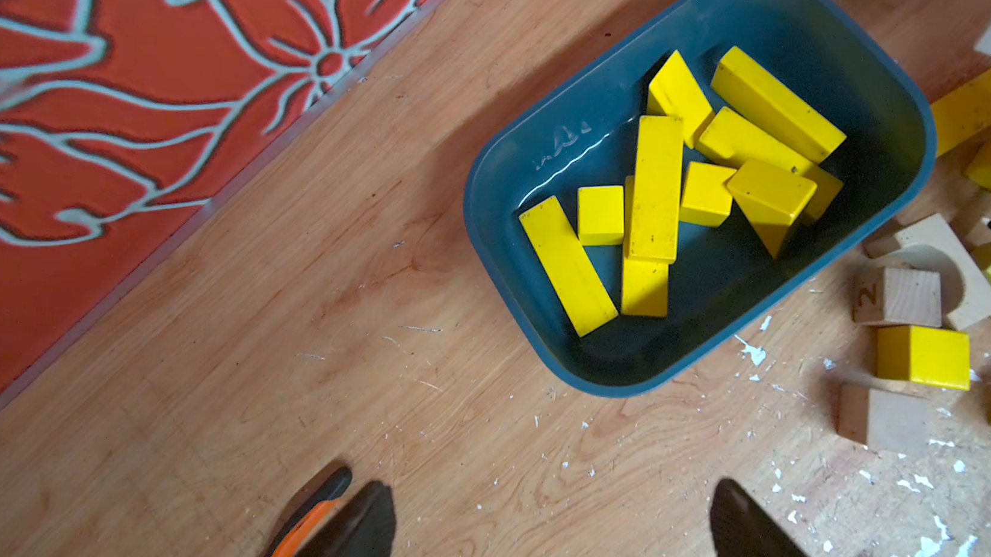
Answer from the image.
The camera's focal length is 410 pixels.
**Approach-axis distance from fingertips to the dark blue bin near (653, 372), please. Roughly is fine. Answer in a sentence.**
Ignoring sideways offset, the dark blue bin near (653, 372) is ahead of the fingertips along the approach axis by 4 in.

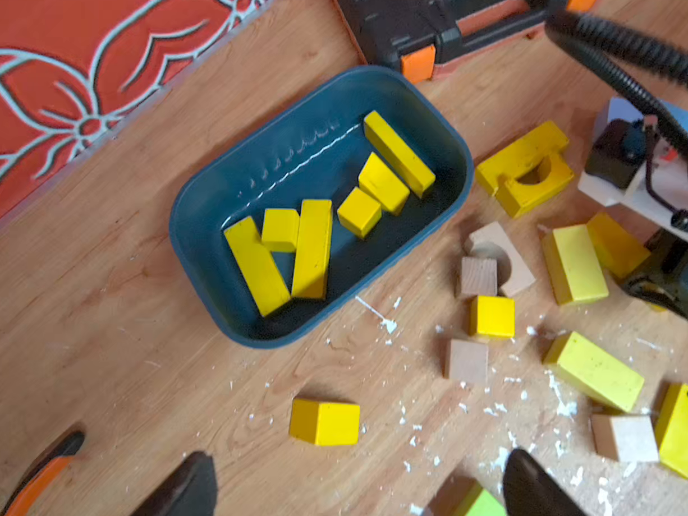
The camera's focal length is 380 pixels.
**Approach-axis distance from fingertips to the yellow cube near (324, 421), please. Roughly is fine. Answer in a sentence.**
Ignoring sideways offset, the yellow cube near (324, 421) is ahead of the fingertips along the approach axis by 6 in.

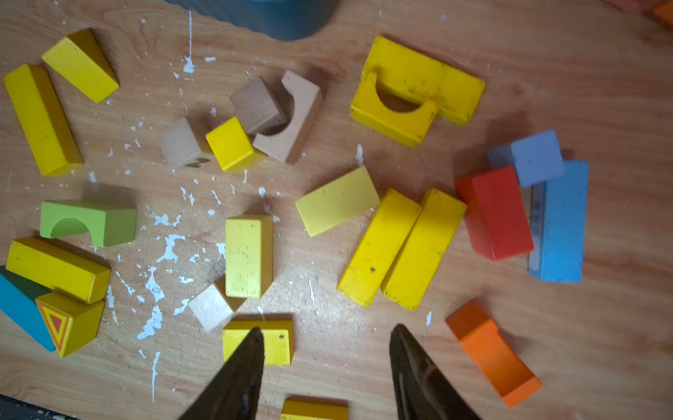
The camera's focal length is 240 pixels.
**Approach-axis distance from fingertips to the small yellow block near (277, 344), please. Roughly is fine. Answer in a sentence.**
Ignoring sideways offset, the small yellow block near (277, 344) is ahead of the fingertips along the approach axis by 3 in.

